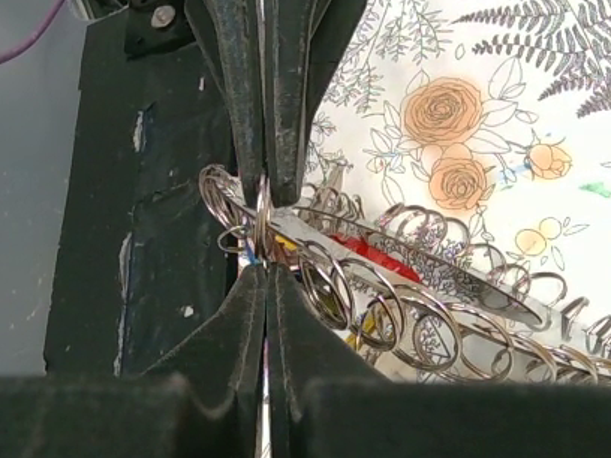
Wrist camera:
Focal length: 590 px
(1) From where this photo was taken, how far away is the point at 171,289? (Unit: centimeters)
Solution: roughly 31.6 centimeters
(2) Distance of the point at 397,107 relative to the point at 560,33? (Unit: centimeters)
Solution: roughly 8.4 centimeters
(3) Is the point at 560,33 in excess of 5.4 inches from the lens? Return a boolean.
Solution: true
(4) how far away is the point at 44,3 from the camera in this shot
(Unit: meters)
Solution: roughly 0.482 meters
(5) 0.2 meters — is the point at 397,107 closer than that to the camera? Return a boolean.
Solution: false
